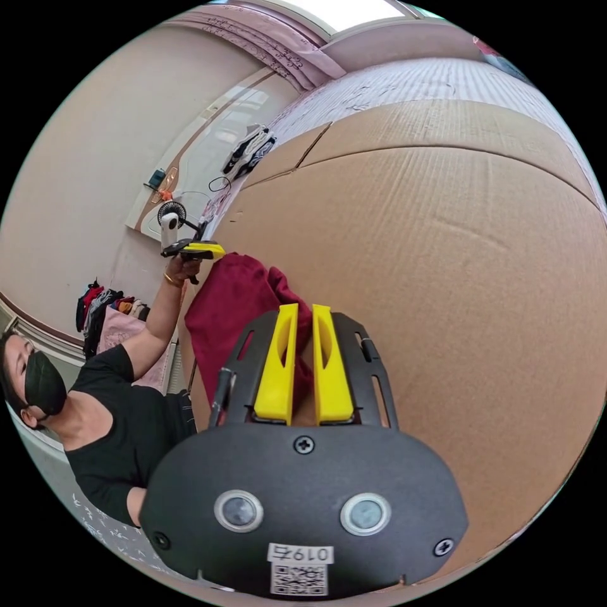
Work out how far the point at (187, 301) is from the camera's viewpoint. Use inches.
Roughly 39.2 inches from the viewpoint.
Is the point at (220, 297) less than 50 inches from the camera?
yes
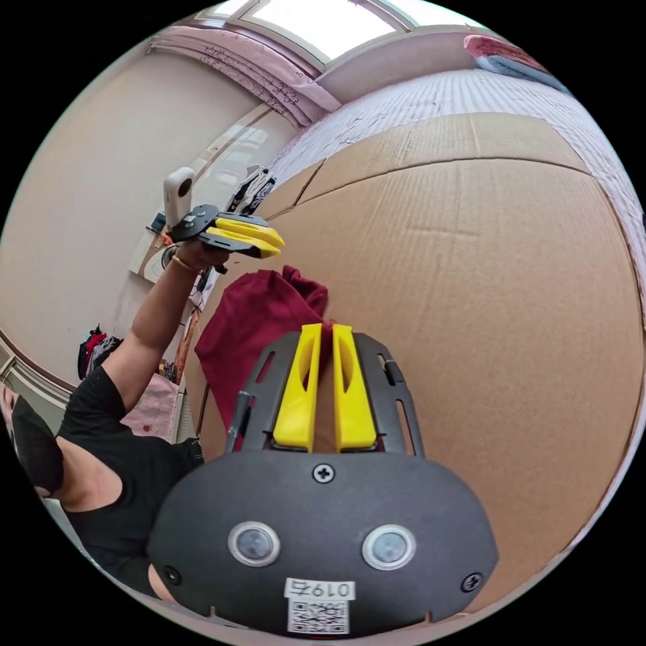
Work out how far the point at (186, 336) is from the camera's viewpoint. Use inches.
Roughly 78.5 inches from the viewpoint.
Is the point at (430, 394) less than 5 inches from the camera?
no
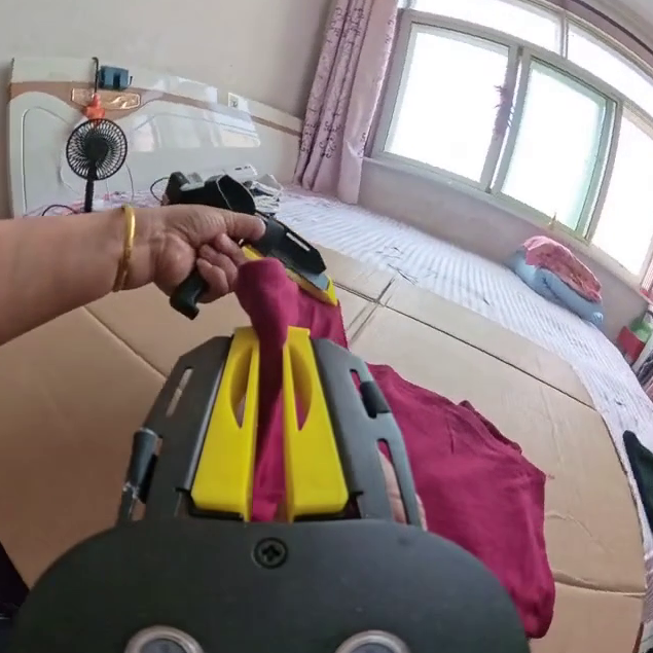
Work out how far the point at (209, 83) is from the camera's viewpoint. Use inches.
Roughly 69.2 inches from the viewpoint.
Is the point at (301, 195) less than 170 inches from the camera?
yes
